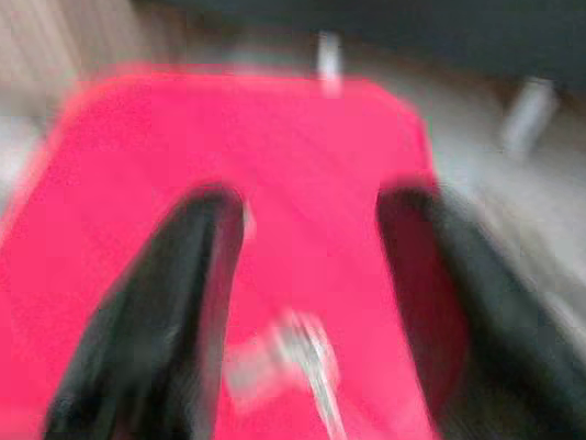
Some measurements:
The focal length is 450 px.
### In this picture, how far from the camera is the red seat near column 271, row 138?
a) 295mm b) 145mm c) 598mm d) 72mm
a

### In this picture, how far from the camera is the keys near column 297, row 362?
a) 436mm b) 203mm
b

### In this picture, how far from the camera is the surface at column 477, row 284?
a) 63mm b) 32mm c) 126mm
a

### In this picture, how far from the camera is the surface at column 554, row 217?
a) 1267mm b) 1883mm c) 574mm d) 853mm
d

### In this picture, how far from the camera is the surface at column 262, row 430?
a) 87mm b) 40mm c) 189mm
c

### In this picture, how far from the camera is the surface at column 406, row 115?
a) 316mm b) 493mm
a

